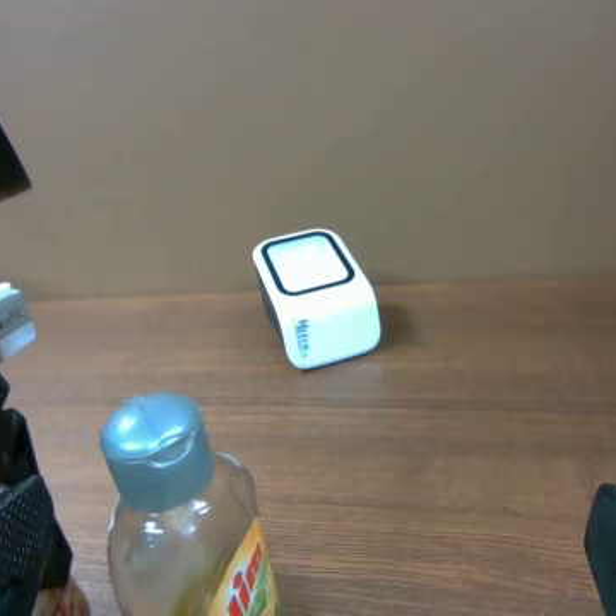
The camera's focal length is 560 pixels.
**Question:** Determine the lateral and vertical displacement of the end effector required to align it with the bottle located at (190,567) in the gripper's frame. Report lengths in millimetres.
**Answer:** 41 to the left; 77 down

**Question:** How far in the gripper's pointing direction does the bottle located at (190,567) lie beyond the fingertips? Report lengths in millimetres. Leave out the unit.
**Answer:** 53

